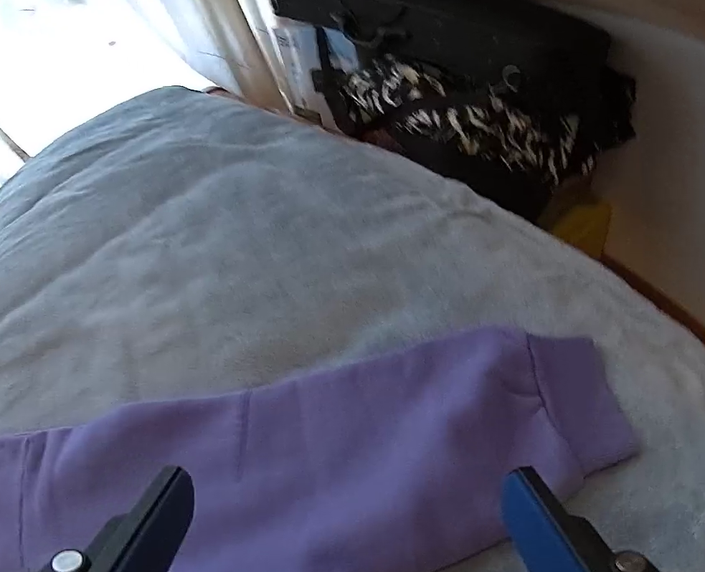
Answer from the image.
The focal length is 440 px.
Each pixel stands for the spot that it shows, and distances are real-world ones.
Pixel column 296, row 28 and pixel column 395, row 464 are 113.4 cm apart.
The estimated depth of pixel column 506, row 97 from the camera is 60.0 cm.
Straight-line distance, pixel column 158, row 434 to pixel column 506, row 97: 63.1 cm.
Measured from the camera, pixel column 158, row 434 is 26.8 cm away.
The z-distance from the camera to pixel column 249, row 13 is 103.1 cm.
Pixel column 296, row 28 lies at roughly 101.7 cm from the camera.
